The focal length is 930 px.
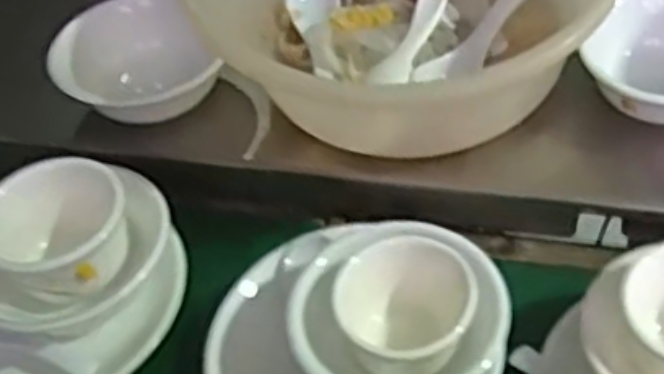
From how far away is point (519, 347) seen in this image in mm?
498

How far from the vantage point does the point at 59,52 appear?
62.4 centimetres

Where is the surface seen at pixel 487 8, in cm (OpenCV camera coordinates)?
(10.7, -12.3, 62.9)

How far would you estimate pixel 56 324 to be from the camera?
21.45 inches

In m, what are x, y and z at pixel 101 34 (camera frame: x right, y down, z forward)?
(-0.149, -0.100, 0.636)

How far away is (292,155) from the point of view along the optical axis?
23.98 inches

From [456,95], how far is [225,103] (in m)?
0.174

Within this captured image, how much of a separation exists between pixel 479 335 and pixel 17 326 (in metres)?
0.253

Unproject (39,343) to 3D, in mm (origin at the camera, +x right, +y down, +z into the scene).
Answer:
(-159, 86, 546)

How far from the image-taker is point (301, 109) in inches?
23.23

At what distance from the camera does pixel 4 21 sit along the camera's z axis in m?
0.837

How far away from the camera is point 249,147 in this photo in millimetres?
614

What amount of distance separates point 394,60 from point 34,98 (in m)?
0.401

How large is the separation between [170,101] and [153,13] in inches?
2.89

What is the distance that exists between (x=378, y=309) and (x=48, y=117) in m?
0.470

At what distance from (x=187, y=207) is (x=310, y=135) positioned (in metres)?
0.121

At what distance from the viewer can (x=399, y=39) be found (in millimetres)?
624

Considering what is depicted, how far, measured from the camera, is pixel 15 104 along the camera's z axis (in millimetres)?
863
